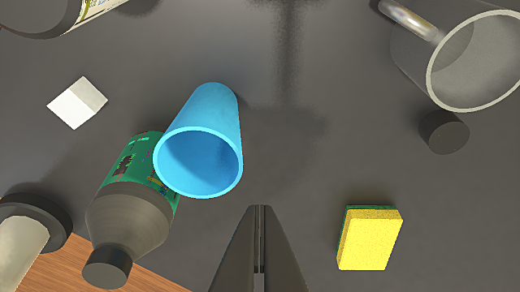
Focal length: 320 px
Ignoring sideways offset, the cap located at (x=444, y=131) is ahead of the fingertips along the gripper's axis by 0.144 m.
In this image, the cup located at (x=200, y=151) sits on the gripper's left.
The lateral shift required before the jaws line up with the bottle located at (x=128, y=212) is 0.097 m to the left.
